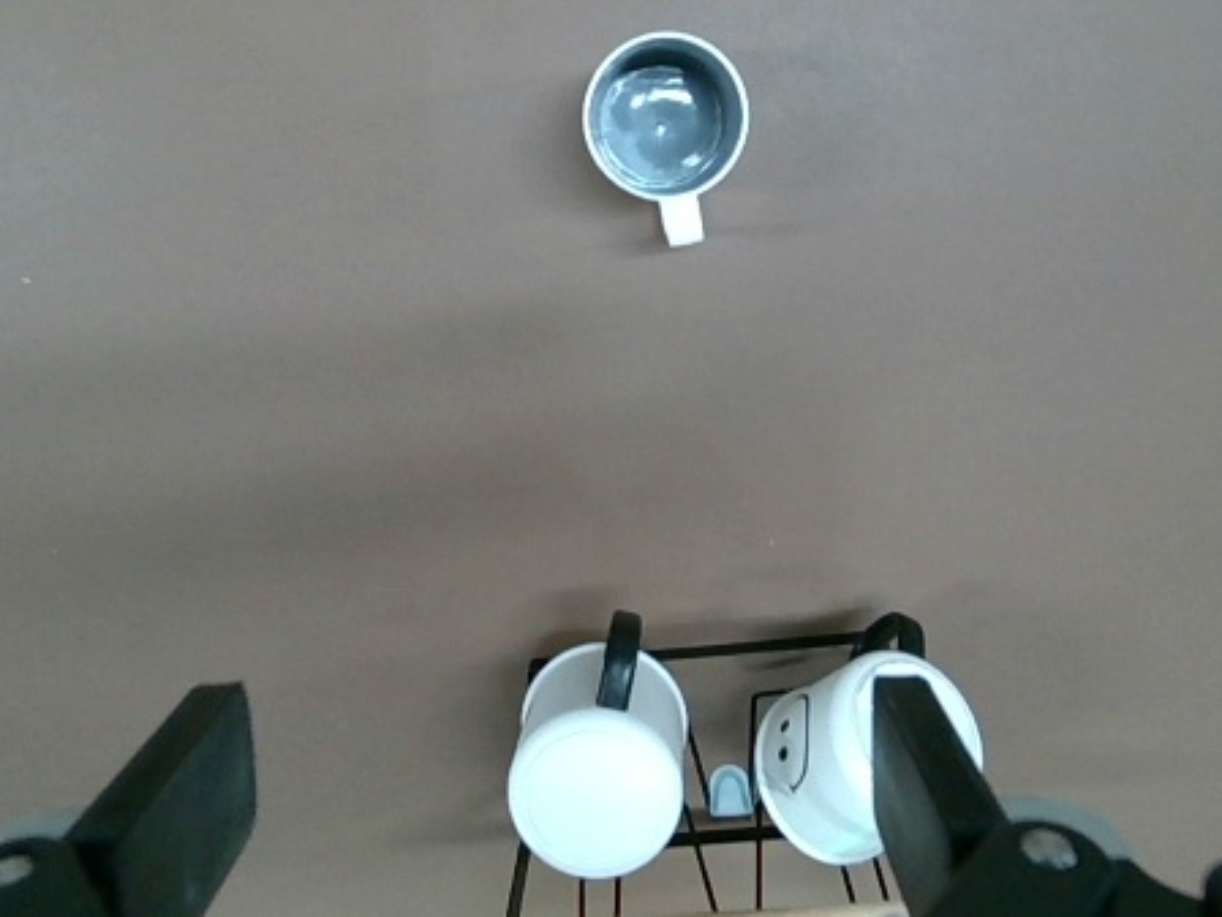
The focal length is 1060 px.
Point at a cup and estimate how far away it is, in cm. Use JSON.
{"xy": [600, 793], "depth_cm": 49.9}
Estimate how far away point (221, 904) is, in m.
0.70
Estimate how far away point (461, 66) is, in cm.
61.2
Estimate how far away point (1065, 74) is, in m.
0.61
